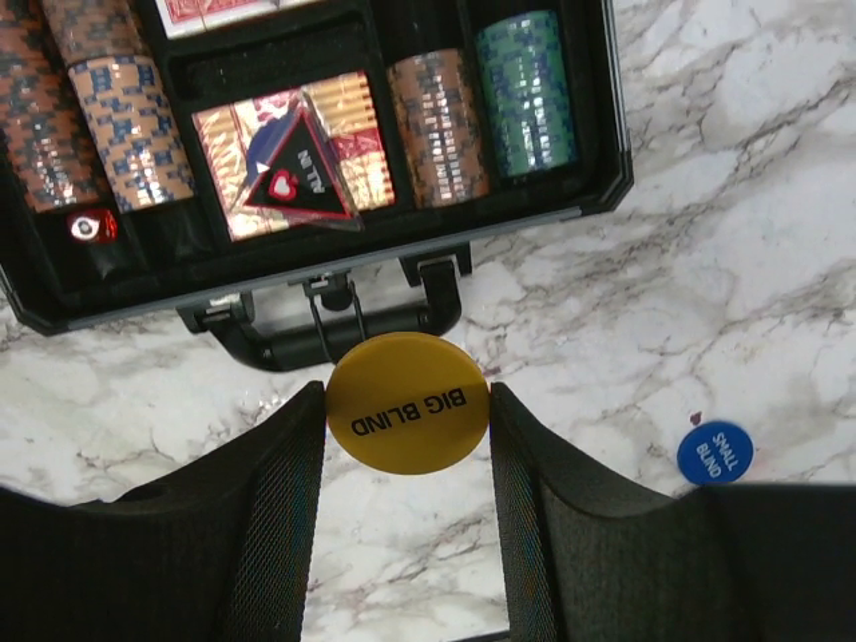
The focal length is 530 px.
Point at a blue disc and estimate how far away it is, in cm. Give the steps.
Pixel: (714, 455)
Opposite edges: (678, 453), (753, 453)
Span in the image = 753 - 678 = 75 px
Actual span ≈ 5.0 cm
Distance from the camera = focal length × actual span / span in the image = 530 × 5.0 / 75 = 35.3 cm
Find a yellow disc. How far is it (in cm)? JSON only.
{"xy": [408, 397], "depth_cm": 14.8}
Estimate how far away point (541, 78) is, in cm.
23.9
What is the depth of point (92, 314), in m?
0.27
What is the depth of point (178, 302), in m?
0.27
